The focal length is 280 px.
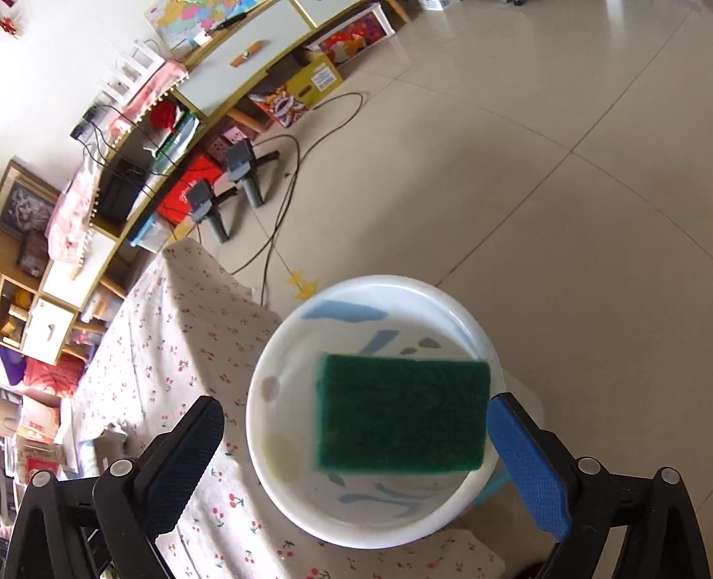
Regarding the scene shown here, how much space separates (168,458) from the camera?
7.1cm

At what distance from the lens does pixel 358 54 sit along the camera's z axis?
3.339 feet

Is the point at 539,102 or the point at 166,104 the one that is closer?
the point at 539,102

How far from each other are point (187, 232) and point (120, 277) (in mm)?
479

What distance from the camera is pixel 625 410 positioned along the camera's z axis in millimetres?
327

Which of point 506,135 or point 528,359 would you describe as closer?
point 528,359

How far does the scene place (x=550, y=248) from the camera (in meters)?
0.469

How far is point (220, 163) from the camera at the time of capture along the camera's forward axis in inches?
43.27

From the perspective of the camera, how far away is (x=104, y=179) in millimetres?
824

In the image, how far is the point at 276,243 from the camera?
2.592ft

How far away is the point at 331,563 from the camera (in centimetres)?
18.2

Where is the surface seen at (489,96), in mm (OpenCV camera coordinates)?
(331, -510, 648)

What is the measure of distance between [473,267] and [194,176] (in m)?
1.035

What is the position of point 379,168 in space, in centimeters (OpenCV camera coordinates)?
(5.5, -31.0, 71.9)

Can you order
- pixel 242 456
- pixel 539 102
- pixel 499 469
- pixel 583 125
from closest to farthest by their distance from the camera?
pixel 242 456
pixel 499 469
pixel 583 125
pixel 539 102

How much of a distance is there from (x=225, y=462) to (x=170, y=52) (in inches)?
51.56

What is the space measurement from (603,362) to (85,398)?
0.849 meters

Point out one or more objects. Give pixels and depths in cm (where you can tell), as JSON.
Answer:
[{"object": "sponge", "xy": [401, 419]}, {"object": "bucket", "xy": [446, 303], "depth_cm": 20.2}]
